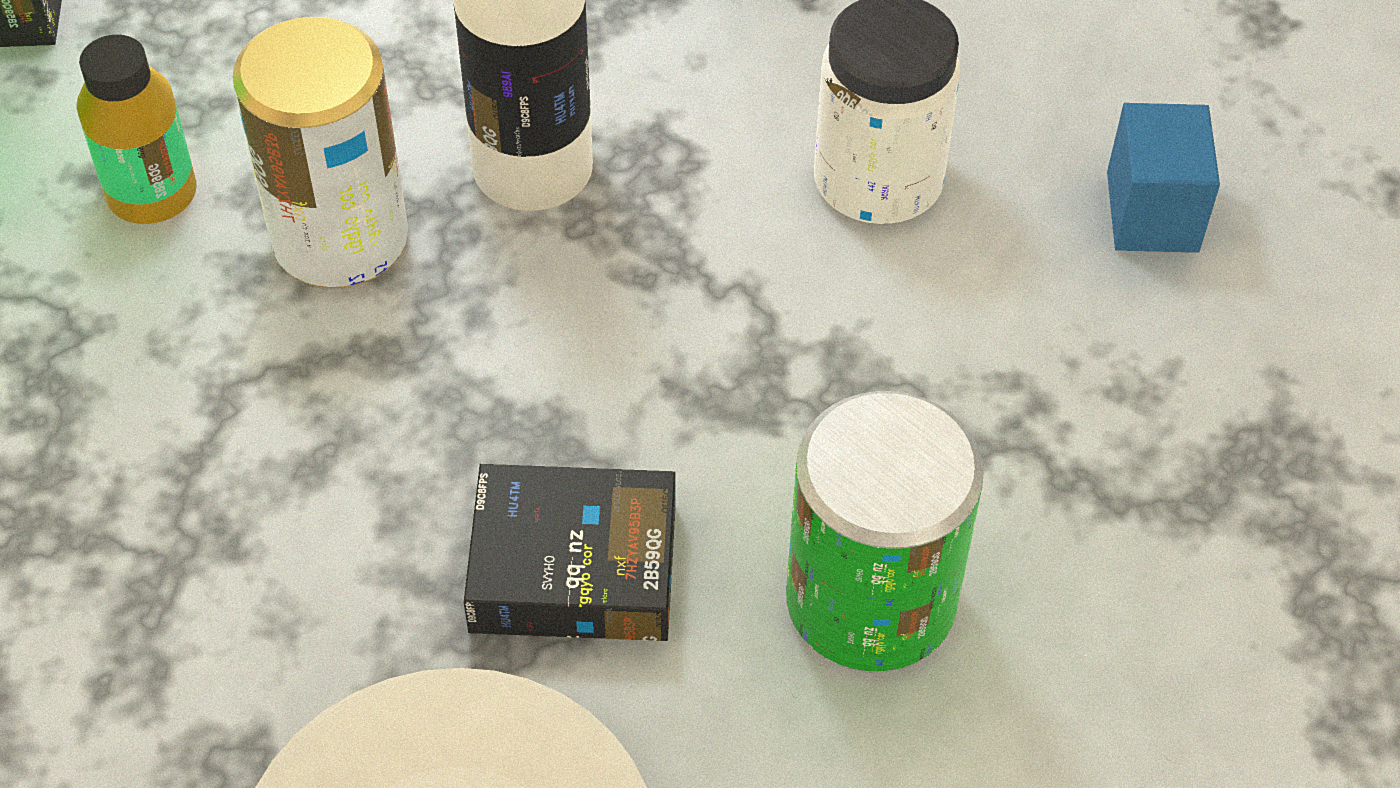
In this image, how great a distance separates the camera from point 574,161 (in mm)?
1080

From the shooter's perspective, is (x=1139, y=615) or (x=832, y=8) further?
(x=832, y=8)

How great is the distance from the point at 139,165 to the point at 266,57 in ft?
0.353

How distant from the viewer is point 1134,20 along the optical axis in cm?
117.3

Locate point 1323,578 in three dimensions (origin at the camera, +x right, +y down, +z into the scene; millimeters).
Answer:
(273, 81, 979)

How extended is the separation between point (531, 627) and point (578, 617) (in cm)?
2.3

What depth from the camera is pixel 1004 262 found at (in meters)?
1.079

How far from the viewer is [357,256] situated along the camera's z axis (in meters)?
1.046

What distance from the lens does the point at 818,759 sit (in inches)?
36.48

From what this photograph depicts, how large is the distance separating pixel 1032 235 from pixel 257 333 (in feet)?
1.232

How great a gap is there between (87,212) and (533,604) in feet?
1.080

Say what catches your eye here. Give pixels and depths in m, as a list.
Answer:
- bottle [133, 132]: 1.036 m
- can [322, 150]: 0.982 m

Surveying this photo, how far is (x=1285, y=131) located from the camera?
1.129 meters

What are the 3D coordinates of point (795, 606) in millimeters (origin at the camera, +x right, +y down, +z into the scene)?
(40, 90, 945)

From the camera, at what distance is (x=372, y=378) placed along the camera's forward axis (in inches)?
40.79

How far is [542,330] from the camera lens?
1053 millimetres

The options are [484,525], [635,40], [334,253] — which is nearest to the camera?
[484,525]

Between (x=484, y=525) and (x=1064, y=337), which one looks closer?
(x=484, y=525)
